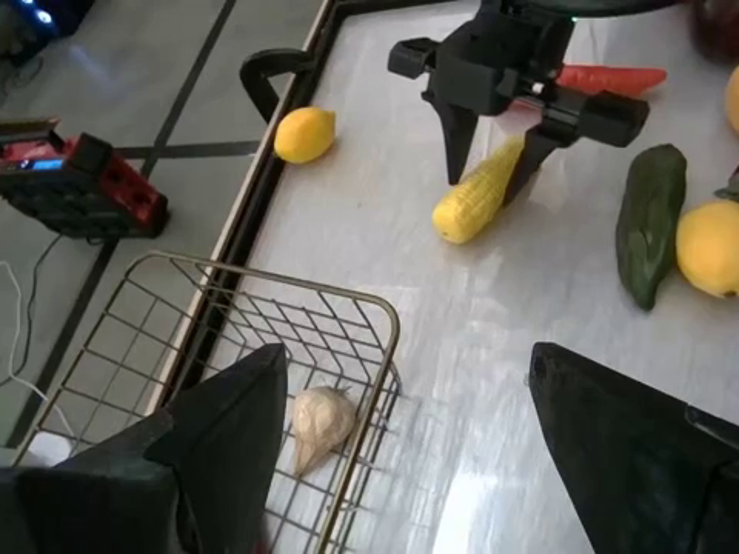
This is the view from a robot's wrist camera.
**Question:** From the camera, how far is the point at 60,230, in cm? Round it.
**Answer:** 193

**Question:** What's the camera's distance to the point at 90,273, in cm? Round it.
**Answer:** 188

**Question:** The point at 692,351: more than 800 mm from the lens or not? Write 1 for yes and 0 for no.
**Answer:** 0

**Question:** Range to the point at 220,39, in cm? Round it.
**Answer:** 239

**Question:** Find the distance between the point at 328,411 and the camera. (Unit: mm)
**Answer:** 365

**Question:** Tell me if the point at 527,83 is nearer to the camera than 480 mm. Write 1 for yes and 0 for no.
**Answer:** 1

